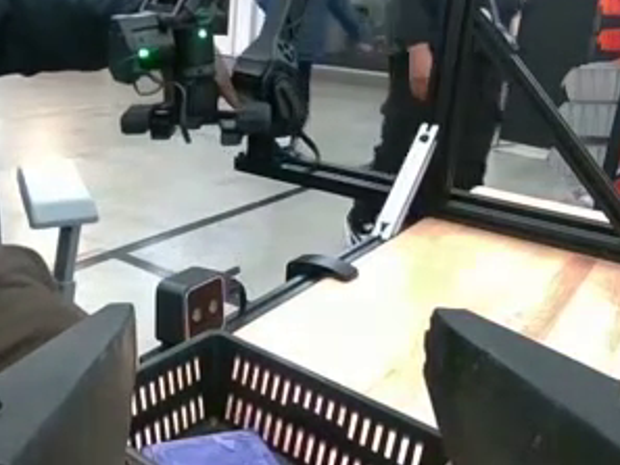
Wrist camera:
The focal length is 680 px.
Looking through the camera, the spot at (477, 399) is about 3.6 inches away.
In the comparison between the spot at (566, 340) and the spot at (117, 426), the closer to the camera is the spot at (117, 426).
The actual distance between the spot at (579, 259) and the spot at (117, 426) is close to 27.7 inches.
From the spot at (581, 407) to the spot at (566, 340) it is 20.3 inches.
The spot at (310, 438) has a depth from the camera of 14.2 inches.
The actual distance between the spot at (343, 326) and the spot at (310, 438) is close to 7.2 inches.
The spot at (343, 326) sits 21.2 inches from the camera.
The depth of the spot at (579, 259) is 28.8 inches.
